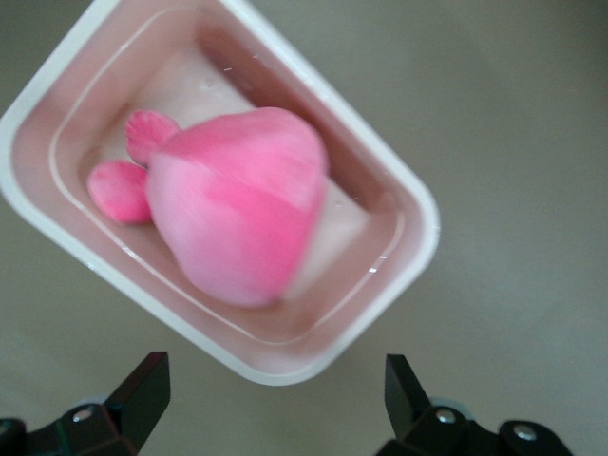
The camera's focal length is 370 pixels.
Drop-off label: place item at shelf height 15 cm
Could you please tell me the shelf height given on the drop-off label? 15 cm
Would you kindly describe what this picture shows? A soft pink plush toy lies in a white plastic tub on a plain greyish surface, with two black gripper fingers at the bottom edge of the view.
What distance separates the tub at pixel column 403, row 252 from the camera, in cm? 34.9
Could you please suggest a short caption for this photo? Pink plush toy in a white tub
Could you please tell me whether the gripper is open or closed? Open
